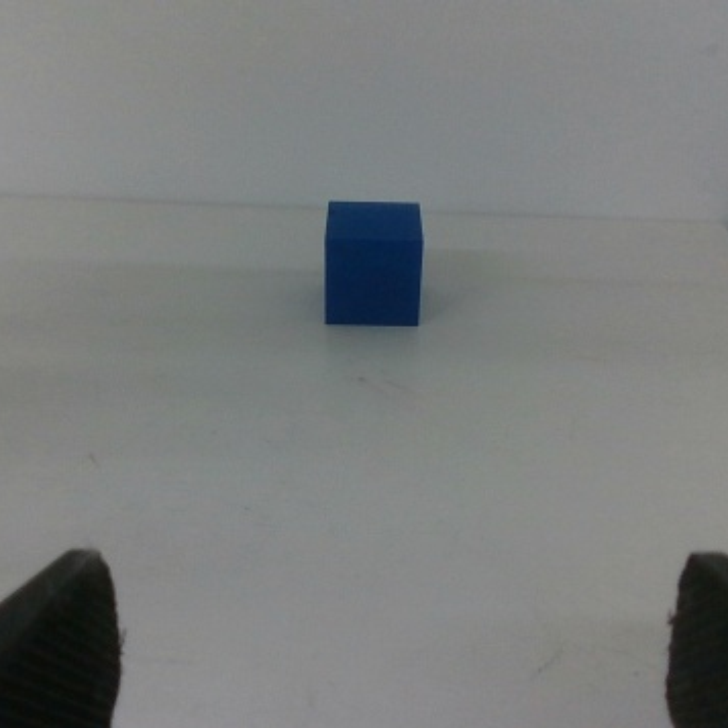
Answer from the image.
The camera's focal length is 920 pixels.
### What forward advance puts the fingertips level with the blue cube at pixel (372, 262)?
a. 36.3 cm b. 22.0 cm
a.

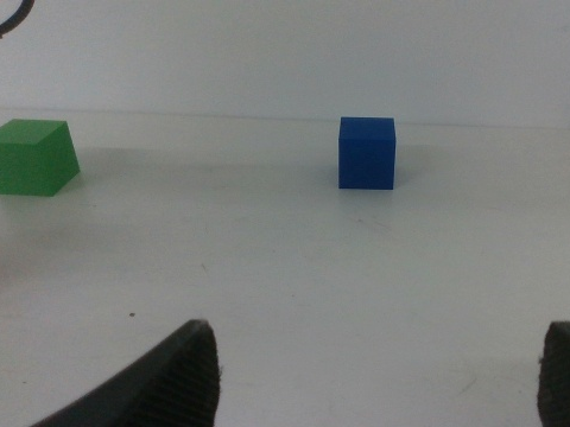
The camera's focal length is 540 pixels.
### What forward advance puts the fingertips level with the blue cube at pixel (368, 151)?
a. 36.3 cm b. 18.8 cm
a.

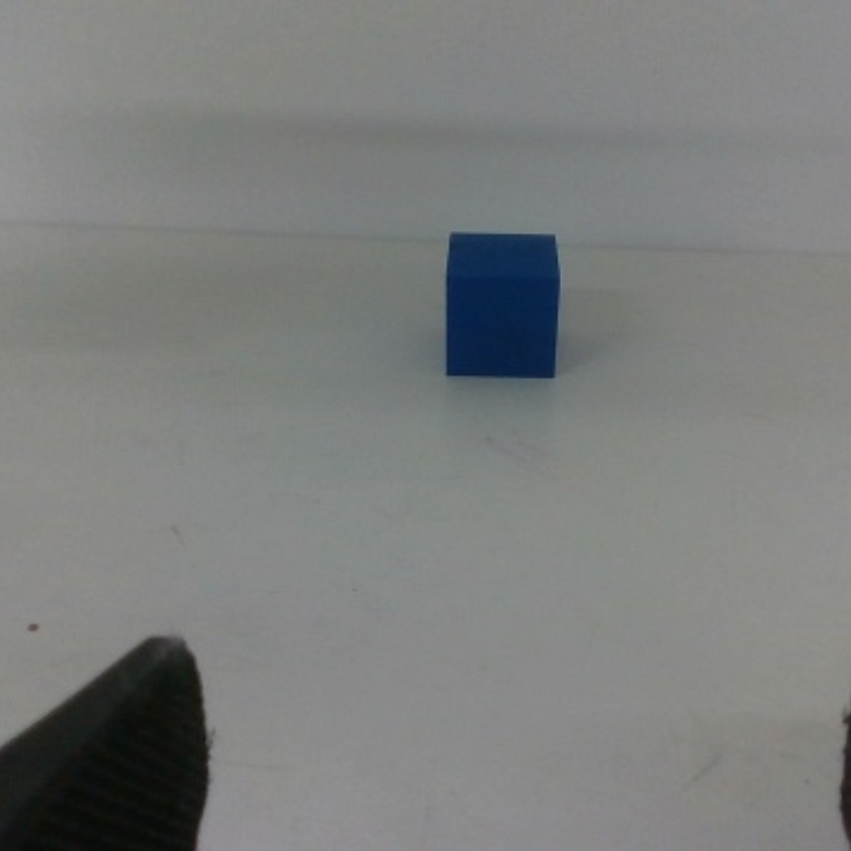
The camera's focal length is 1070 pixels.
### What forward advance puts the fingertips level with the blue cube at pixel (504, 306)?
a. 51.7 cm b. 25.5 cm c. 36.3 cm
c.

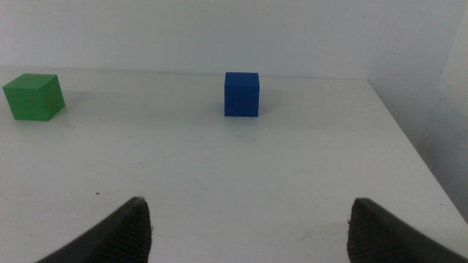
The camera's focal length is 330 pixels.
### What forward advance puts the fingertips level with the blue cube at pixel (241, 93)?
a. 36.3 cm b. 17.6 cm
a.

